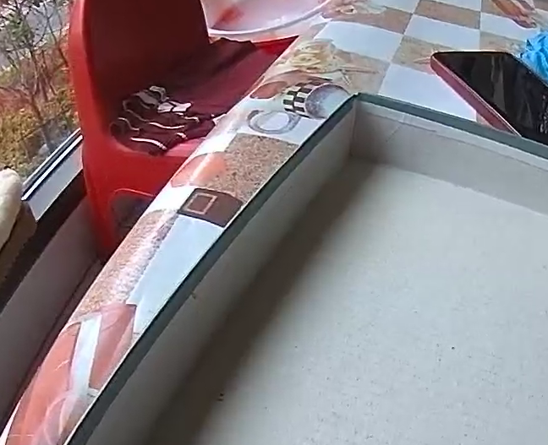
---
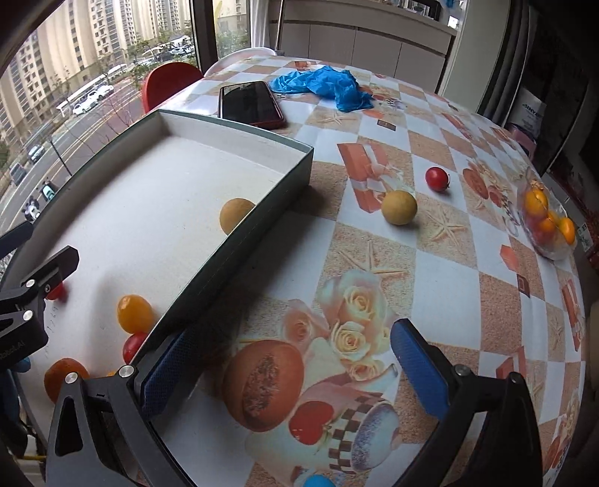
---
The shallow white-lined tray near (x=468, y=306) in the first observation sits 18.6 cm from the camera.
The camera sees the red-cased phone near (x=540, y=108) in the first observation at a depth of 30.5 cm.
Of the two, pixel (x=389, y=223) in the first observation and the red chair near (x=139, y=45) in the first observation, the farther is the red chair near (x=139, y=45) in the first observation.
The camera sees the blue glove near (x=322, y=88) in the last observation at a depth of 26.2 cm.
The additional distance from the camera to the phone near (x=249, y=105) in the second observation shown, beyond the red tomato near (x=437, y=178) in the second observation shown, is 6.7 cm.
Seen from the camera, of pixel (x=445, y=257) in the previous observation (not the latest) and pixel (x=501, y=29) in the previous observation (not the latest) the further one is pixel (x=501, y=29) in the previous observation (not the latest).
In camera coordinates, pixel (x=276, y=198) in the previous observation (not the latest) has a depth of 20.2 cm.
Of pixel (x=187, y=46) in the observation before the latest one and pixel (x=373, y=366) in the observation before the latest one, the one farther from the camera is pixel (x=187, y=46) in the observation before the latest one.
